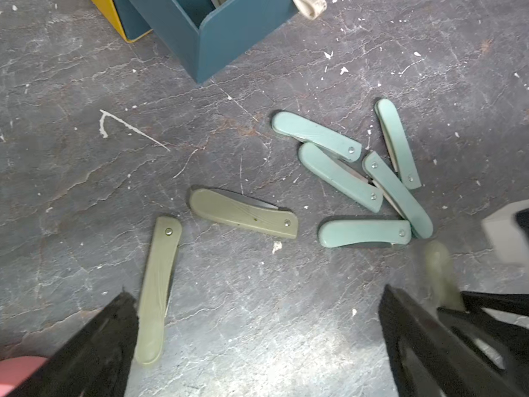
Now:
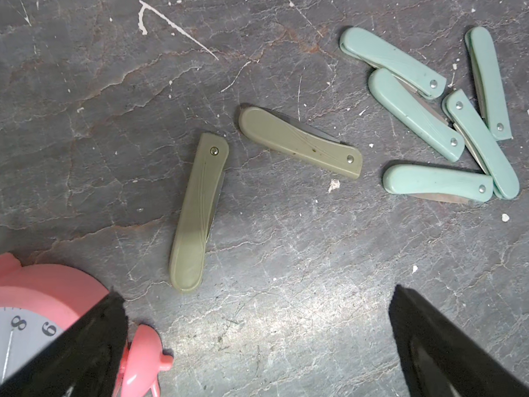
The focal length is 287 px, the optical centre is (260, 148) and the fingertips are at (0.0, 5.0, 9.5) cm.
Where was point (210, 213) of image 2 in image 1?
[168, 287]
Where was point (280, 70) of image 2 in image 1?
[224, 153]
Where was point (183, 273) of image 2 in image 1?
[145, 347]
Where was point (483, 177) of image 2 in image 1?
[402, 223]
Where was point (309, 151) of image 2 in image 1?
[251, 221]
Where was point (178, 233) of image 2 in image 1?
[140, 310]
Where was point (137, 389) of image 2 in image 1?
out of view
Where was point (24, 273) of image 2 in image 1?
out of view
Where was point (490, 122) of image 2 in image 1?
[402, 175]
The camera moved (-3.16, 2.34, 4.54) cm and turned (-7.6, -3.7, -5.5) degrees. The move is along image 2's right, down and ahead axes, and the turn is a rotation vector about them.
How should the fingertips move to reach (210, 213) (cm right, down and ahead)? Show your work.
Match in image 1: (168, 287)
Lens distortion: small
Without the rotation = (168, 287) rotated by (7.6, 3.7, 5.5) degrees = (182, 233)
Disparity in x = 182 − 210 = -28 px
Pixels from centre = 182 − 260 = -78 px
Depth = (focal length × move right − pixels from centre × move ahead) / disparity = (287 × (-3.16) − (-78) × 4.54) / (-28) = (-906.92 − (-354.12)) / (-28) = -552.8 / (-28) = 19.7 cm
Right of the camera ≈ -3.4 cm
Down from the camera ≈ 4.1 cm
Offset = (right, down, depth) − fingertips = (-3.4, 4.1, 19.7) − (0.0, 5.0, 9.5) = (-3.4, -0.9, 10.2) cm
Between the fingers? no
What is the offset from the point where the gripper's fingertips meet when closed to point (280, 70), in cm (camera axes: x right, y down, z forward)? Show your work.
Match in image 1: (224, 153)
Lens distortion: small, but non-square pixels can throw off triangulation
Estimated depth ≈ 22.7 cm
Right of the camera ≈ 1.6 cm
Down from the camera ≈ -5.8 cm
Offset = (right, down, depth) − fingertips = (1.6, -5.8, 22.7) − (0.0, 5.0, 9.5) = (1.6, -10.8, 13.2) cm
Between the fingers? no
